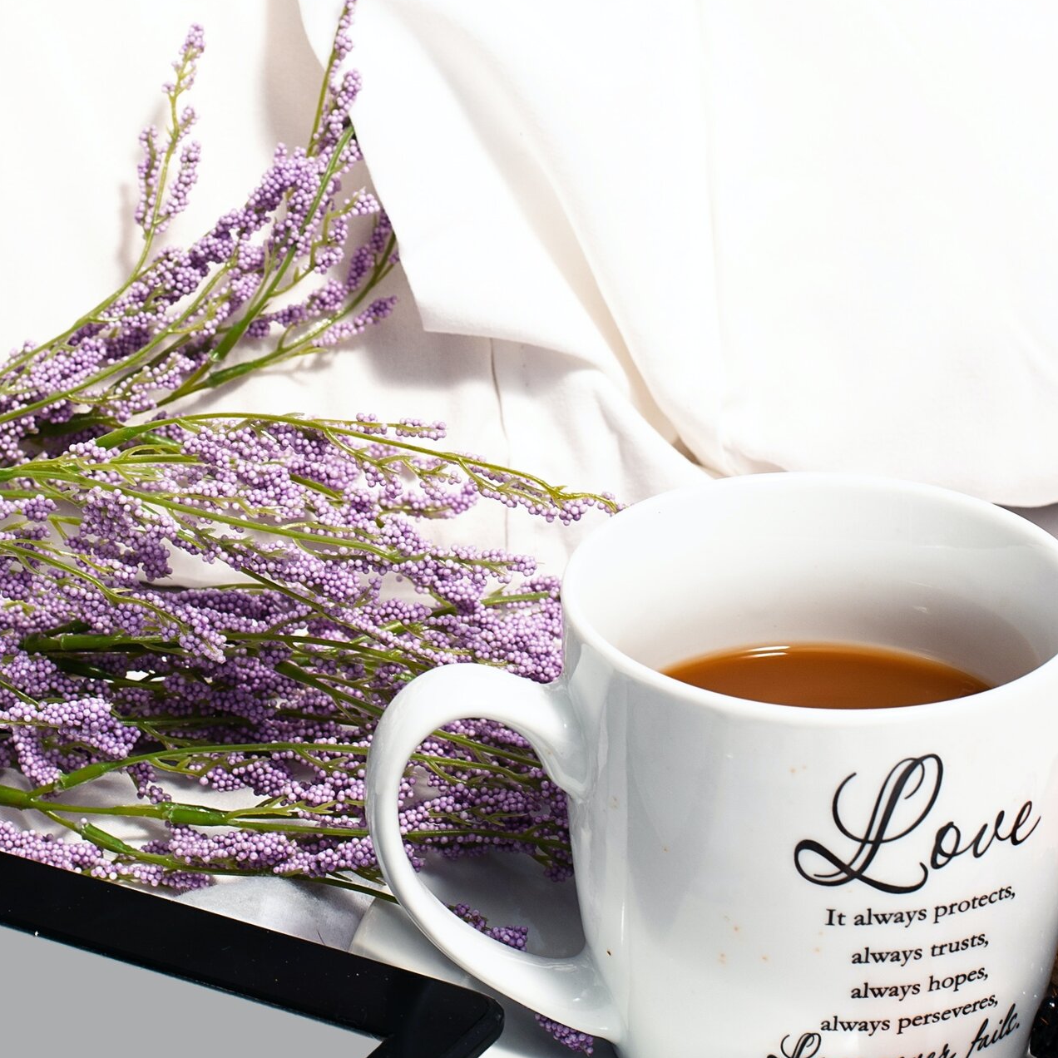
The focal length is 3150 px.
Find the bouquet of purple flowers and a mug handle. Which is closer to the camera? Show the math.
Bouquet of purple flowers: at (131, 567), depth ≈ 63.4 cm
Mug handle: at (429, 913), depth ≈ 55.4 cm
Comparison: 55.4 < 63.4
Closer: mug handle
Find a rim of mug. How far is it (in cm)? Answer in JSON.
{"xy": [822, 481], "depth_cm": 58.3}
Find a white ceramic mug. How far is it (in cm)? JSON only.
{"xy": [790, 820], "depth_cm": 51.6}
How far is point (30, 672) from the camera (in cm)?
61.7
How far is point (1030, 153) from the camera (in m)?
0.687
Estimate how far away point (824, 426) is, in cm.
70.0
